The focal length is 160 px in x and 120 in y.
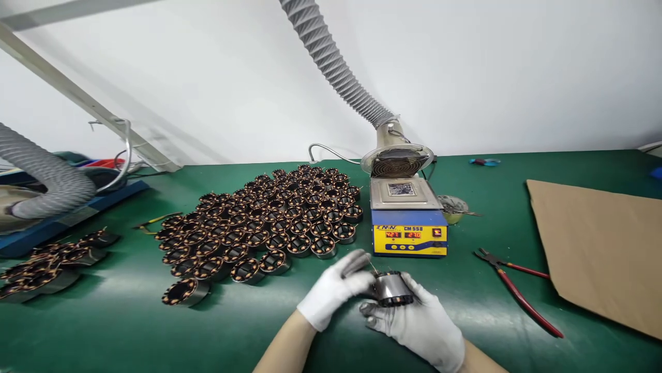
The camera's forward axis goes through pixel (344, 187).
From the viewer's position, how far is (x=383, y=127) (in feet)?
1.548

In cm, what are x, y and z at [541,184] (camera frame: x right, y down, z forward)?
(58.1, -1.0, 48.6)

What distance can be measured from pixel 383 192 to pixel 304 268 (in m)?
0.285

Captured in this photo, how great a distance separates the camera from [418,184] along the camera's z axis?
0.398m

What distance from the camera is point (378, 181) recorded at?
425 mm

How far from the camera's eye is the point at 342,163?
2.457 feet

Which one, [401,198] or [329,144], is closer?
[401,198]

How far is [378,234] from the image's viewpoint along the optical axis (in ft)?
1.089

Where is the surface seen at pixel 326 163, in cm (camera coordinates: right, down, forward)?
(-8.3, -14.4, 75.8)

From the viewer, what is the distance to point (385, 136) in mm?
451

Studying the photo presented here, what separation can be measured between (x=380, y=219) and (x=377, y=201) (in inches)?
2.09

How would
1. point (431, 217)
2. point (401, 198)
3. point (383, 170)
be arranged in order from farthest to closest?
point (383, 170), point (401, 198), point (431, 217)

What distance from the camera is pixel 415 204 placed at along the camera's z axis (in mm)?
349

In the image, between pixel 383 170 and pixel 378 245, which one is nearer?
pixel 378 245

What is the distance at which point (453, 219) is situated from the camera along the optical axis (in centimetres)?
38.4

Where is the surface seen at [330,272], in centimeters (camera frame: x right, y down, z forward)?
(-2.2, 18.3, 26.8)

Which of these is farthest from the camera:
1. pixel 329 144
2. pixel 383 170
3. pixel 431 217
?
pixel 329 144

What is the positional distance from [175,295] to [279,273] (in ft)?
0.564

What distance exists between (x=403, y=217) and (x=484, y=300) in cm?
21.3

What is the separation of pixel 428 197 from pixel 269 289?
1.344 feet

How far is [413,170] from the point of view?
428 mm

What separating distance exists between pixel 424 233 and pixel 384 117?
0.420 m

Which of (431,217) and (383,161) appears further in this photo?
(383,161)
